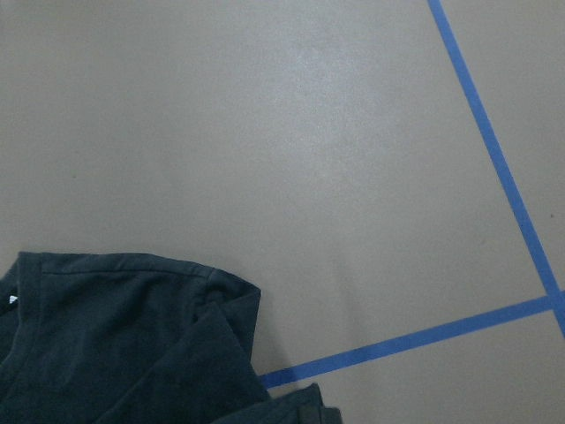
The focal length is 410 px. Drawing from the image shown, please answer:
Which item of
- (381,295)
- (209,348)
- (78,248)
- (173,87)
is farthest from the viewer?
(173,87)

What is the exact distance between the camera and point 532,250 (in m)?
0.29

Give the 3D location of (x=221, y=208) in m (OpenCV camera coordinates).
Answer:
(-0.048, -0.001, 0.315)

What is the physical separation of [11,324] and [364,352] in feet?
0.84

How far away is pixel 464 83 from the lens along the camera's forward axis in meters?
0.33

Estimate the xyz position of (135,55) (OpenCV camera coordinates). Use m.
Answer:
(-0.128, -0.134, 0.352)

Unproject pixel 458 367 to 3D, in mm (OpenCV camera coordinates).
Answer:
(120, 107, 279)

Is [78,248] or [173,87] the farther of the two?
[173,87]

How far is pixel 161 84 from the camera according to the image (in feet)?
1.13

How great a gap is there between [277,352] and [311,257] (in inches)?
2.79

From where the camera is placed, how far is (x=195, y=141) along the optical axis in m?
0.33

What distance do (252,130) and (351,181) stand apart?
0.09 metres

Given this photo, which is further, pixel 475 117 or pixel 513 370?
pixel 475 117

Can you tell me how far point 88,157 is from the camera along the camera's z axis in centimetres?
33.1

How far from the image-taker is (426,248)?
0.30m

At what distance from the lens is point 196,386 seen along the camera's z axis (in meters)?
0.27

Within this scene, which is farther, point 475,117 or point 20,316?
point 475,117

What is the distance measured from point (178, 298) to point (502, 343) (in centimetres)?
22.8

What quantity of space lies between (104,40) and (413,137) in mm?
277

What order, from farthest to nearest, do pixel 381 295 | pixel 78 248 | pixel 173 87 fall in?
pixel 173 87, pixel 78 248, pixel 381 295

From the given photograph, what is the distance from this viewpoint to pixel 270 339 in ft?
0.95

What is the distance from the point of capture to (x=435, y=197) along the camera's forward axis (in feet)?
1.01

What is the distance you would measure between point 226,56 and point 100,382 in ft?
0.89
